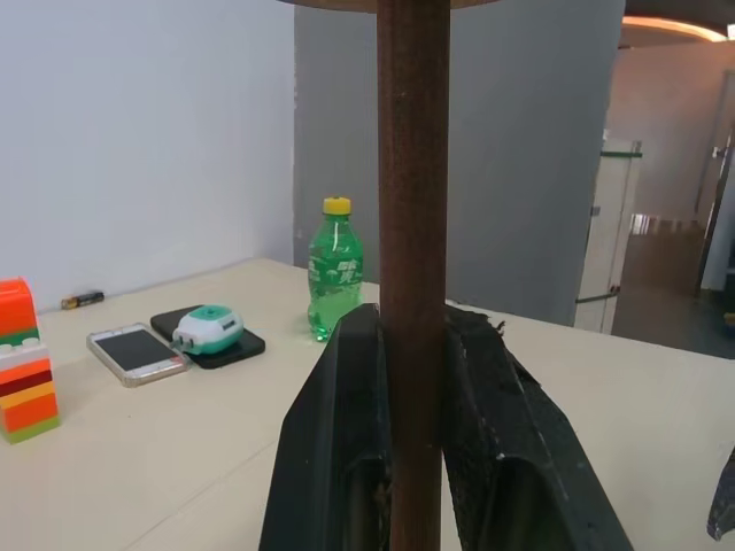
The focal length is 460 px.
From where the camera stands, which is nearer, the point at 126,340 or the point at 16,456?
the point at 16,456

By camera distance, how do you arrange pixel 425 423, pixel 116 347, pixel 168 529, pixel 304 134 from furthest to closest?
1. pixel 304 134
2. pixel 116 347
3. pixel 168 529
4. pixel 425 423

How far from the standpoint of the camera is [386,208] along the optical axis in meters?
0.08

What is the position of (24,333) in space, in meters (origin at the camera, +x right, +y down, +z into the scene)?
(-0.244, 0.040, 0.318)

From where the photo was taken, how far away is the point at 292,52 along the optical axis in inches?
31.79

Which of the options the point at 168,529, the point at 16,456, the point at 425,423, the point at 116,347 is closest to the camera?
the point at 425,423

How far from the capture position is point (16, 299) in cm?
31.3

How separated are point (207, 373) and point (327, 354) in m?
0.40

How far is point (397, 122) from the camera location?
7.4 cm

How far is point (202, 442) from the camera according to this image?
33.5 cm

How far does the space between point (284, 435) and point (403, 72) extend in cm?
5.9

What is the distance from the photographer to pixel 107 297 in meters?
0.62

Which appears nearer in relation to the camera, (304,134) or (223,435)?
(223,435)

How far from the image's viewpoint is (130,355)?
44.2cm

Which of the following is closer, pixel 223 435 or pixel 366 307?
pixel 366 307

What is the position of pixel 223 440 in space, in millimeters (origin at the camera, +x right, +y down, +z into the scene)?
(-109, 123, 339)

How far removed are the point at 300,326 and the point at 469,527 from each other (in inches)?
19.52

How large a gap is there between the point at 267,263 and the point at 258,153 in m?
0.20

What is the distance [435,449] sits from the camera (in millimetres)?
86

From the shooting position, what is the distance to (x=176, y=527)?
0.854 feet

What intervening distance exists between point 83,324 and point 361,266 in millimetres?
338

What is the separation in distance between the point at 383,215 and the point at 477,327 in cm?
2.6

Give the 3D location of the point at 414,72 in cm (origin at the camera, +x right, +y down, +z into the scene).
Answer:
(0.7, -3.3, 7.3)
